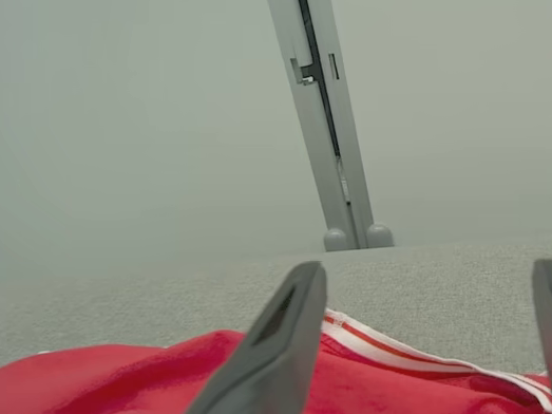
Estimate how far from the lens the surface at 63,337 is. I'd estimate 0.442 metres.
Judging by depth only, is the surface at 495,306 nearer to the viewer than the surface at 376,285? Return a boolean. True
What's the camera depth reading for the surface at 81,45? Approximately 0.838 metres.
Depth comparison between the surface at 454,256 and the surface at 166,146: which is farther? The surface at 166,146, it's more distant.
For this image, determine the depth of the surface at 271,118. Roughly 0.789 metres from the viewpoint.
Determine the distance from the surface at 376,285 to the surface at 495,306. Looks like 0.099 metres.
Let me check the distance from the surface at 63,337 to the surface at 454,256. Straight line: 0.311 metres.
